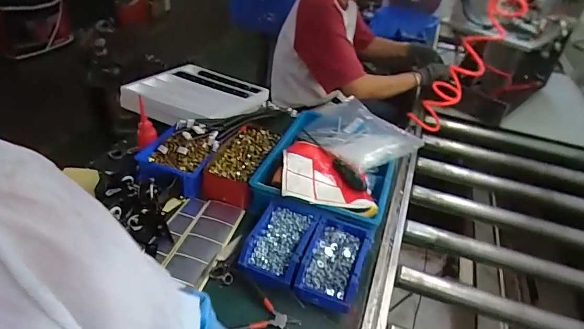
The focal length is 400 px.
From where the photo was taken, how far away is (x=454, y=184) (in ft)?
3.853

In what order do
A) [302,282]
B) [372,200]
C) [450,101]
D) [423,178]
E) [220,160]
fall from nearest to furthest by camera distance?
[302,282] → [372,200] → [220,160] → [450,101] → [423,178]

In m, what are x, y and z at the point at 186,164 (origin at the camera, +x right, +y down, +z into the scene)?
(-0.235, 0.001, 0.903)

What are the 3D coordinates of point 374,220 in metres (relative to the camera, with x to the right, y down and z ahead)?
(0.161, 0.109, 0.784)

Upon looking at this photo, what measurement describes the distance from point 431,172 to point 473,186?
0.131 m

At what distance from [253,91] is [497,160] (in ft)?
2.506

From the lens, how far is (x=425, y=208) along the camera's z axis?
1.079 metres

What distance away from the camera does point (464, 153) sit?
124.2 centimetres

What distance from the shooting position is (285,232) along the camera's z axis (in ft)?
2.561

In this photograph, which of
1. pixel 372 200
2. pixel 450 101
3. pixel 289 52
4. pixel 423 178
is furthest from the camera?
pixel 289 52

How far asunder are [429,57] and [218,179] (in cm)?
96.0

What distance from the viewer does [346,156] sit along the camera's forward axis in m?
0.988

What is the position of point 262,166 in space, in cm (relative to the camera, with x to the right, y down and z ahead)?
(-6.9, 0.4, 94.7)

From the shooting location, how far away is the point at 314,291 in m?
0.699

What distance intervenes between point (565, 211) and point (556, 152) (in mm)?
289

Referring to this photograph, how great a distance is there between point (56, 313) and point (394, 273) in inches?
30.37

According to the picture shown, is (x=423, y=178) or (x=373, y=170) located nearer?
(x=373, y=170)

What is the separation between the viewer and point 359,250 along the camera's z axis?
2.482 feet

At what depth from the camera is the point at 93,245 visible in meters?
0.209

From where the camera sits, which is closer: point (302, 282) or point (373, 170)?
point (302, 282)

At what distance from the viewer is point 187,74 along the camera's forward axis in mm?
1270

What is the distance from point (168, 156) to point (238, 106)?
0.971ft

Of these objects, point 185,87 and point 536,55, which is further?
point 536,55
